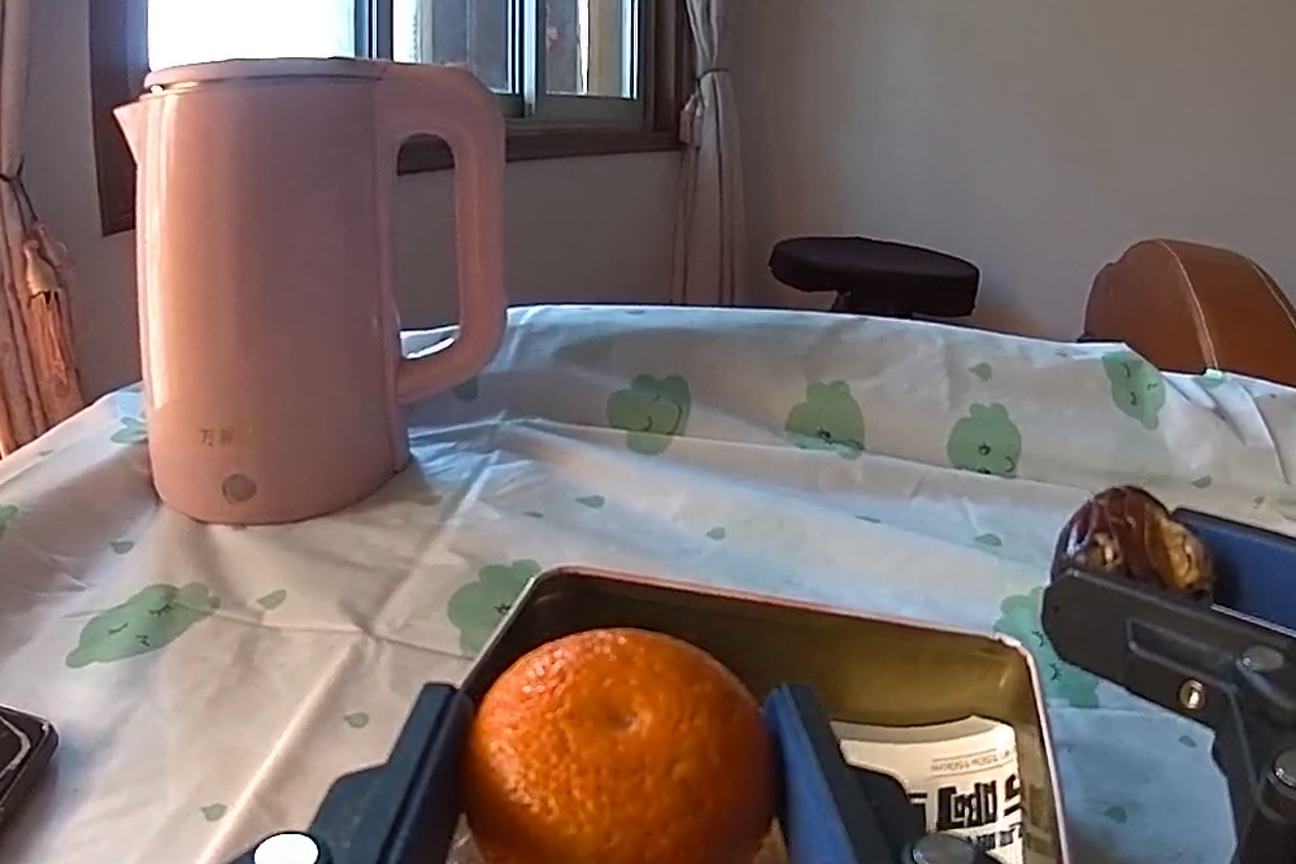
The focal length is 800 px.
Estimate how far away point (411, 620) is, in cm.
28.5
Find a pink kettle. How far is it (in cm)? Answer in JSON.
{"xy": [273, 367], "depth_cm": 33.1}
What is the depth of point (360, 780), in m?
0.09
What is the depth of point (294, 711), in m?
0.24
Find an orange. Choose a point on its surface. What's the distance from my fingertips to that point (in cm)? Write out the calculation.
Where the fingertips would meet: at (613, 708), depth: about 13.1 cm
Orange: at (620, 759), depth: about 9.8 cm
Forward = object depth - fingertip depth = 9.8 - 13.1 = -3.3 cm
Right of the fingertips: about 0.1 cm
Down from the fingertips: about -0.2 cm
Straight-line distance = sqrt(forward^2 + right^2 + down^2) = sqrt((-3.3)^2 + 0.1^2 + (-0.2)^2) = 3.3 cm
